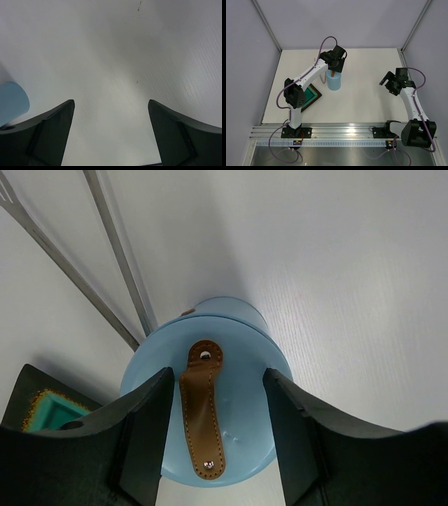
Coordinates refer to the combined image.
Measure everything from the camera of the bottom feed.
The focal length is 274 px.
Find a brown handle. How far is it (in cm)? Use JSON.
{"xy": [201, 415], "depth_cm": 15.0}
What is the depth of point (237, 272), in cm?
29.6
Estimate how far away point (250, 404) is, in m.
0.158
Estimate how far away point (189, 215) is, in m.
0.286
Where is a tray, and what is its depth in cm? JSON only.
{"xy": [52, 408], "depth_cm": 34.3}
